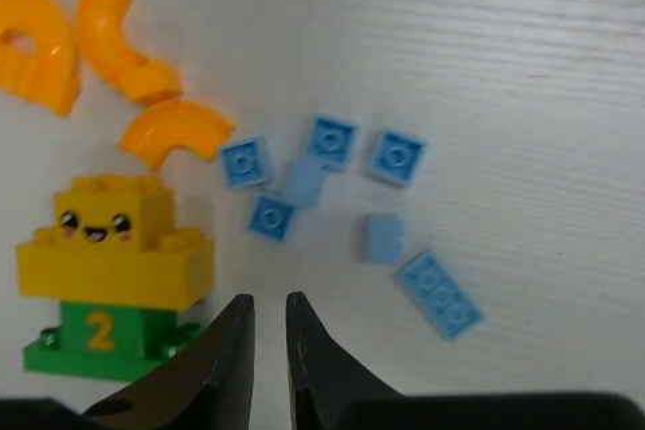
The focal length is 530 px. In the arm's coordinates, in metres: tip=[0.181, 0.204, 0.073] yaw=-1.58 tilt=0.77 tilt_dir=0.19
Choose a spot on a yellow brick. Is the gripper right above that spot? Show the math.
Yellow brick: at (171, 278)
Going straight down, the gripper lands at: (301, 267)
Error right in the image ≈ -0.038 m
Error up in the image ≈ 0.002 m
Image right, in the arm's axes = (cos(yaw), sin(yaw)) = (cos(-1.58), sin(-1.58)) = (-0.009, -1.000)
Image up, in the arm's axes = (-sin(yaw), cos(yaw)) = (1.000, -0.009)
Move = error right × image right + error up × image up = -0.038 × (-0.009, -1.000) + 0.002 × (1.000, -0.009) = (0.002, 0.038) m
Target = tip + move = (0.181, 0.204) + (0.002, 0.038) = (0.183, 0.242) m
Length of the move = √(0.002² + 0.038²) = 0.038 m
Lined up (within 0.02 m)? 0.038 ≥ 0.02, so no
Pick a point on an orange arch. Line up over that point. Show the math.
Orange arch: at (12, 10)
Going straight down, the gripper lands at: (301, 267)
Error right in the image ≈ -0.104 m
Error up in the image ≈ 0.097 m
Image right, in the arm's axes = (cos(yaw), sin(yaw)) = (cos(-1.58), sin(-1.58)) = (-0.009, -1.000)
Image up, in the arm's axes = (-sin(yaw), cos(yaw)) = (1.000, -0.009)
Move = error right × image right + error up × image up = -0.104 × (-0.009, -1.000) + 0.097 × (1.000, -0.009) = (0.098, 0.103) m
Target = tip + move = (0.181, 0.204) + (0.098, 0.103) = (0.279, 0.307) m
Length of the move = √(0.098² + 0.103²) = 0.142 m
Lined up before the move (within 0.02 m)? 0.142 ≥ 0.02, so no
